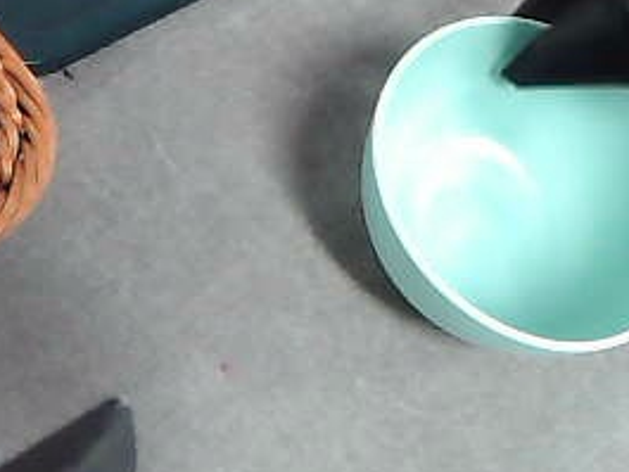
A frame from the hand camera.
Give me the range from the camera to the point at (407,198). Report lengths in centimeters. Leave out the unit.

38.9

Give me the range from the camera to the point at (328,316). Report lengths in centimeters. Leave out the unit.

36.5

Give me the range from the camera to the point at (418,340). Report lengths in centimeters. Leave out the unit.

37.3

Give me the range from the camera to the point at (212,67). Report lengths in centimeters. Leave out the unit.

38.6

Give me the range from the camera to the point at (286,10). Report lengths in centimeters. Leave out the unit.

40.4

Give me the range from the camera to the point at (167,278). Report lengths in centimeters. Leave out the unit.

35.3

